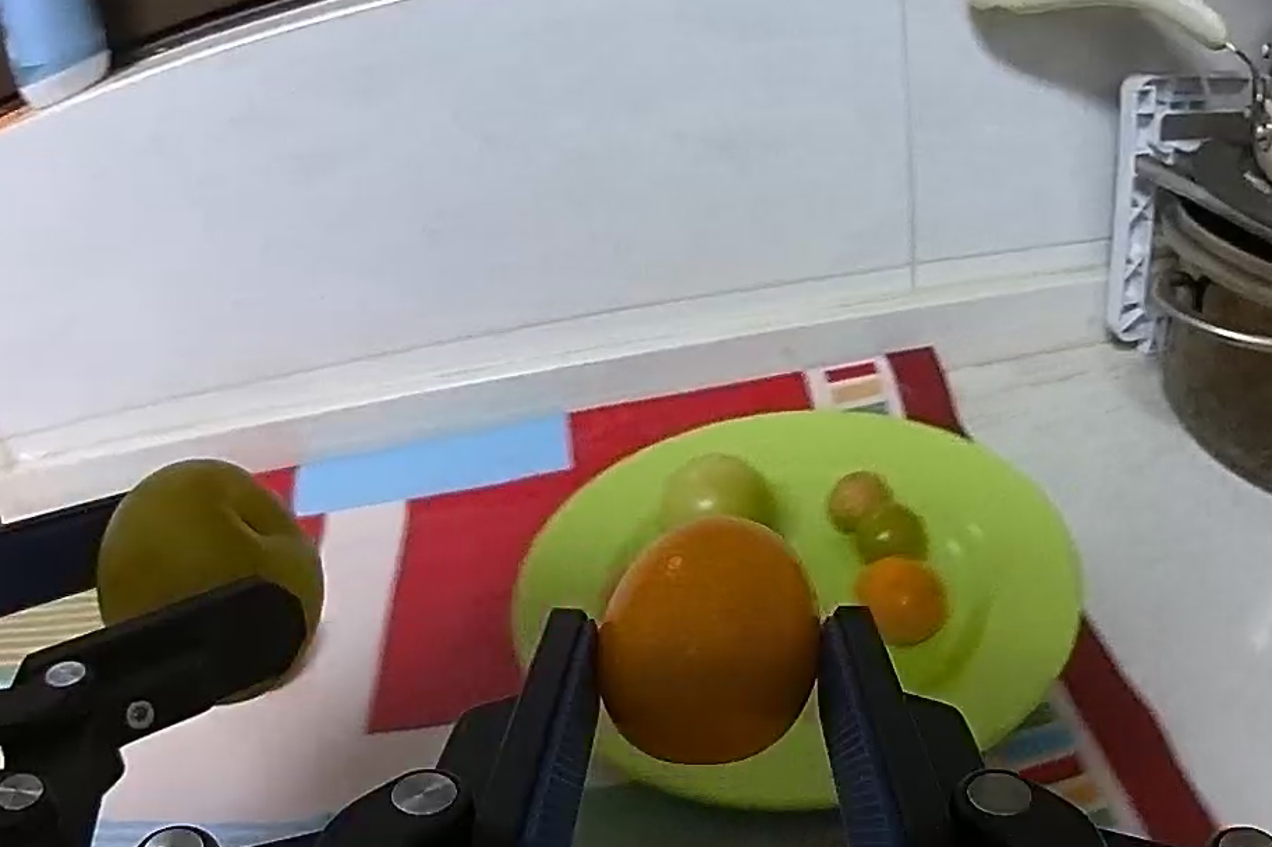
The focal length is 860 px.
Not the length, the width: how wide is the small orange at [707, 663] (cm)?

My estimate is 3.0 cm.

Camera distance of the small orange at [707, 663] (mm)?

Around 107 mm.

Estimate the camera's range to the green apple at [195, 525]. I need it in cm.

13.7 cm, roughly.

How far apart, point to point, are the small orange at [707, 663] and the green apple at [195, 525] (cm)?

Roughly 9.9 cm in a straight line.

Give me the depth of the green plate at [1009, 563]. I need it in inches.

It's about 12.7 in away.

